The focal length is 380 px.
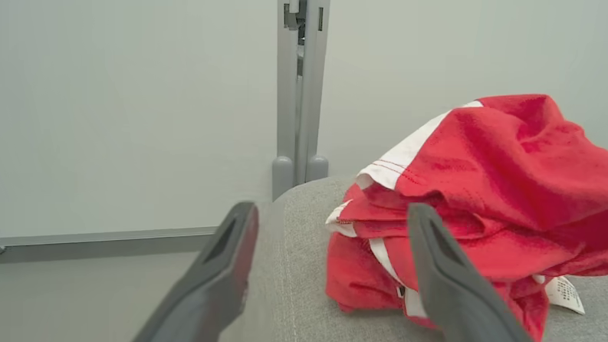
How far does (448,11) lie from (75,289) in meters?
0.836

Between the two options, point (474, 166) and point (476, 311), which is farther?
point (474, 166)

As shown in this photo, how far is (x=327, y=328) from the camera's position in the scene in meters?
0.266

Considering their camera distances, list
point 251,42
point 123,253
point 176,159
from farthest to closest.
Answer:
point 123,253
point 176,159
point 251,42

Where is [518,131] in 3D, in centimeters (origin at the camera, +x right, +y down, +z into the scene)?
(13.4, -2.5, 22.9)

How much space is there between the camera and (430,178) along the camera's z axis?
0.222m

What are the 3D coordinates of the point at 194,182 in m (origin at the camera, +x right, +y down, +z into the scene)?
(-0.205, 0.022, 0.715)

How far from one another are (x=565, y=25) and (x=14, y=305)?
44.04 inches

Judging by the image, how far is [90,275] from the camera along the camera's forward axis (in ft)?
2.416

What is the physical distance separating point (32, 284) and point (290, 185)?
52.4cm

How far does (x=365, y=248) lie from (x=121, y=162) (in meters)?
0.548

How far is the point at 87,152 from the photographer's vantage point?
0.655m

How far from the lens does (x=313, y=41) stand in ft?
2.043

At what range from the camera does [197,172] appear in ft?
2.317

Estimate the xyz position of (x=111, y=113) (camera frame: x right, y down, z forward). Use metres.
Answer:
(-0.316, -0.095, 0.629)

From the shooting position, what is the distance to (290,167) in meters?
0.720

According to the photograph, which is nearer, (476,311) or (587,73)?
(476,311)

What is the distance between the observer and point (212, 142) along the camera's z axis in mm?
682

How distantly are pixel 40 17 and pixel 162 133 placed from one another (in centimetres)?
23.4

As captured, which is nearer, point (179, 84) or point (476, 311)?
point (476, 311)

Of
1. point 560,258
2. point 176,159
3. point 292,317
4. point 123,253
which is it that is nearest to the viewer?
point 560,258

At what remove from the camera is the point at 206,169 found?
2.316 ft

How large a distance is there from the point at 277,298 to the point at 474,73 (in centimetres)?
58.0
